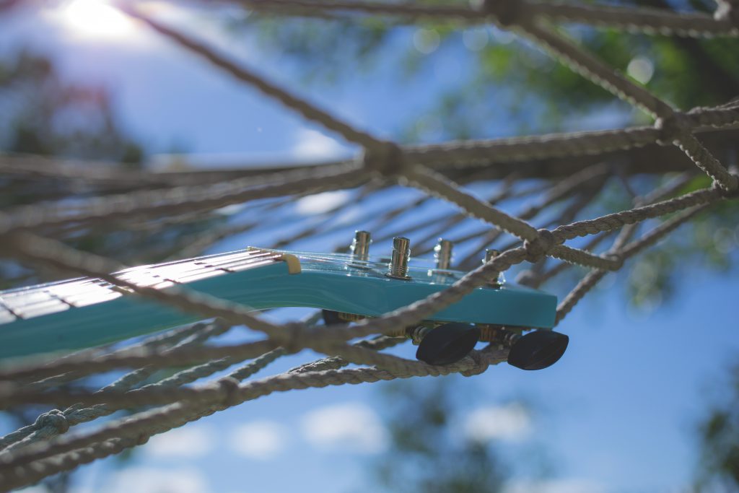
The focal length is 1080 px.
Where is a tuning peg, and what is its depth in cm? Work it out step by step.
Pixel: (447, 343)
Opposite edges: (416, 355), (479, 331)
Size in the image = √((479 − 416)² + (355 − 331)²) = 67 px
Actual size ≈ 2.7 cm
Depth = focal length × actual size ÷ size in the image = 1080 × 2.7 ÷ 67 = 43.5 cm
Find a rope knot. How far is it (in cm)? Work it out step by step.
Pixel: (383, 159)
Opposite edges: (361, 155), (404, 162)
Size in the image = √((404 − 361)² + (162 − 155)²) = 44 px
Actual size ≈ 1.5 cm
Depth = focal length × actual size ÷ size in the image = 1080 × 1.5 ÷ 44 = 36.8 cm
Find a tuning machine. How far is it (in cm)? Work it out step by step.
Pixel: (528, 346)
Opposite edges: (480, 337), (563, 353)
Size in the image = √((563 − 480)² + (353 − 337)²) = 85 px
Actual size ≈ 3.6 cm
Depth = focal length × actual size ÷ size in the image = 1080 × 3.6 ÷ 85 = 45.7 cm
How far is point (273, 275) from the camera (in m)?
0.460
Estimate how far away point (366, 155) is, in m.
0.376
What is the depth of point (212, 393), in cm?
38.8
